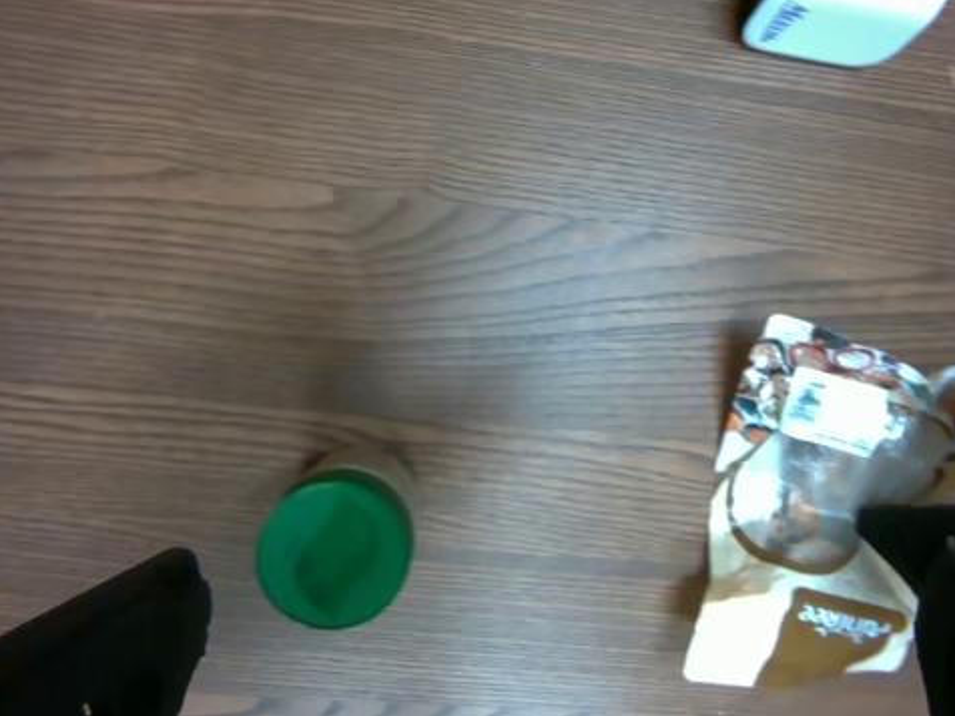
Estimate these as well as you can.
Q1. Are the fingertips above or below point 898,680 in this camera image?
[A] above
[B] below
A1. [A] above

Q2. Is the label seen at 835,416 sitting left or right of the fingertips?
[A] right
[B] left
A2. [A] right

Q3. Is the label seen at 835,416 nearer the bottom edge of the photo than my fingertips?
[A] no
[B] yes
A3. [A] no

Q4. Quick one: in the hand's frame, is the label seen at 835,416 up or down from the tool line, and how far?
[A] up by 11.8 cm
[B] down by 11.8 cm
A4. [B] down by 11.8 cm

